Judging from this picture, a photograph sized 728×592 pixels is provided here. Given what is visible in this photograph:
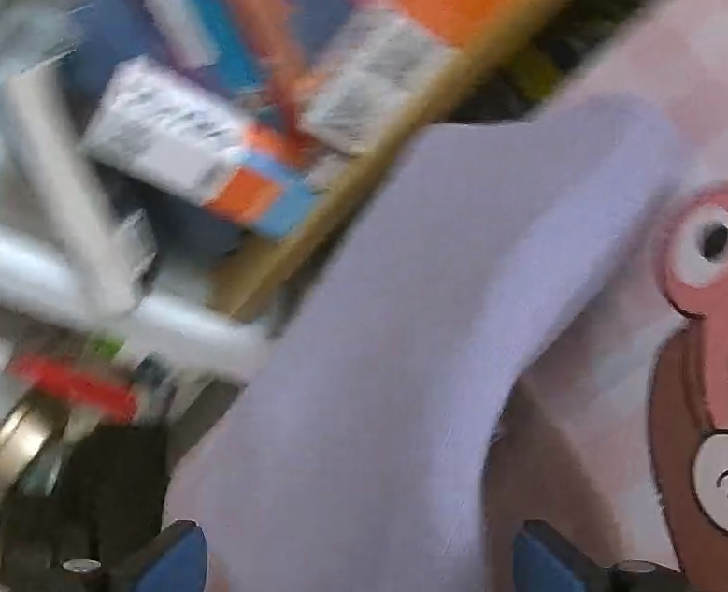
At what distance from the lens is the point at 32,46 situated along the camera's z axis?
1.920ft

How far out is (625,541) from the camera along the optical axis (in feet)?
0.668

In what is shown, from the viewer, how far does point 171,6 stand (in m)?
0.384

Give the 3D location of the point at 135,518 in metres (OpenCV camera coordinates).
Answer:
(-0.207, 0.198, 0.583)

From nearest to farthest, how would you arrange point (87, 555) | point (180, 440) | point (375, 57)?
point (375, 57) < point (87, 555) < point (180, 440)

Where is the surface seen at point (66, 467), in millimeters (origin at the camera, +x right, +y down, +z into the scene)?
(-311, 173, 665)

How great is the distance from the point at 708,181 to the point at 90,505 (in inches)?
22.64

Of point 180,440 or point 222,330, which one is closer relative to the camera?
point 222,330

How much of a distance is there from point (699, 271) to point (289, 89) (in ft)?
0.945

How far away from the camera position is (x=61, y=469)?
678mm

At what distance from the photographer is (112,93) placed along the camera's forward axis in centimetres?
37.8

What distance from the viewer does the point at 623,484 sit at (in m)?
0.214

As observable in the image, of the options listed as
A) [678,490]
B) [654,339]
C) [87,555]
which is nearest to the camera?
[678,490]

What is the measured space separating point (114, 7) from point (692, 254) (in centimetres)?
35.3

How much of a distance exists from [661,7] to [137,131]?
0.290 meters

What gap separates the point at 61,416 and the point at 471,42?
568 mm

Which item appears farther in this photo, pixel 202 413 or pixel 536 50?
pixel 202 413

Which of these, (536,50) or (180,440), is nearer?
(536,50)

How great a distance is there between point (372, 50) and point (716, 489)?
27.5cm

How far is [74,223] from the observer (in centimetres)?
39.6

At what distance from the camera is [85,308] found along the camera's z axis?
1.475ft

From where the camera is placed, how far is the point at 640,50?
11.30 inches

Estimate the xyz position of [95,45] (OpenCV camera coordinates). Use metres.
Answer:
(-0.171, -0.165, 0.407)
